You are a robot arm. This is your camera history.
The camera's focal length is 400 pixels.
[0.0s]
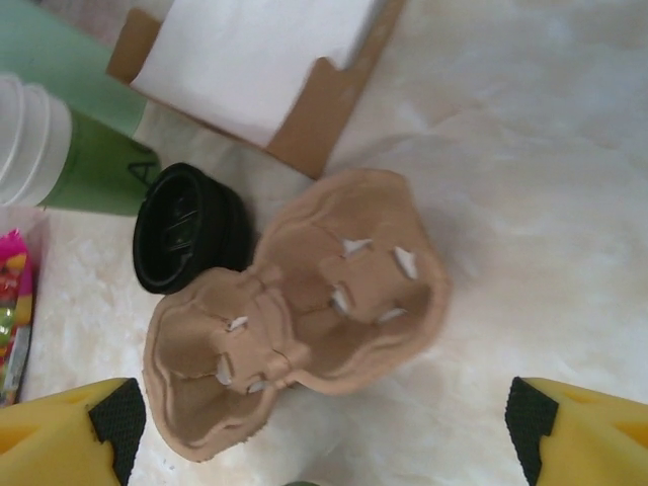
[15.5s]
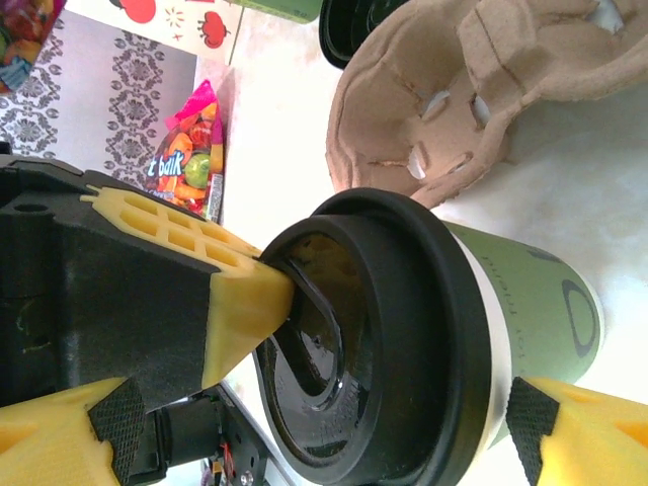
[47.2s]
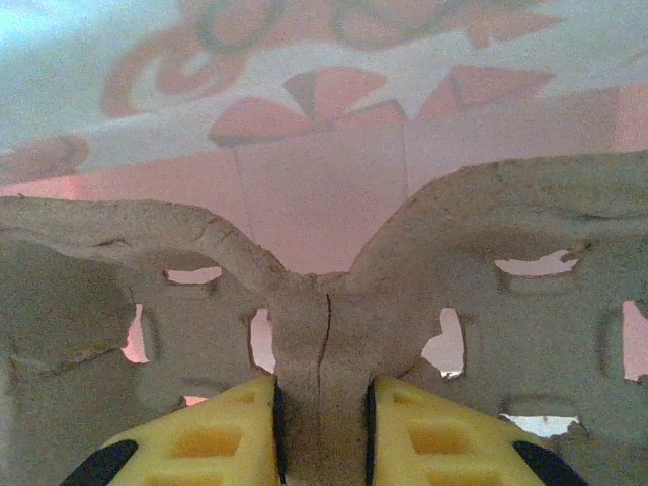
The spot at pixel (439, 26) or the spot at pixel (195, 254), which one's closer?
Looks like the spot at pixel (195, 254).
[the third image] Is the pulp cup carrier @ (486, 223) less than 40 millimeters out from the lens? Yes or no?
no
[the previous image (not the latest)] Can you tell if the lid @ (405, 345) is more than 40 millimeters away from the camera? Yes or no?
yes
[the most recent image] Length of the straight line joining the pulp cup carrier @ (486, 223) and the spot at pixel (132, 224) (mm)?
The distance is about 70 millimeters.
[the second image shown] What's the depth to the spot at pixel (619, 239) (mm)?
It's roughly 157 millimeters from the lens.
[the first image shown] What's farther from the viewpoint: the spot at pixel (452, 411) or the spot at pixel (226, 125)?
That would be the spot at pixel (226, 125).
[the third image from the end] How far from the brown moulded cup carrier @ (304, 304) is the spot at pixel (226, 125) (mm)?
Just about 137 millimeters.
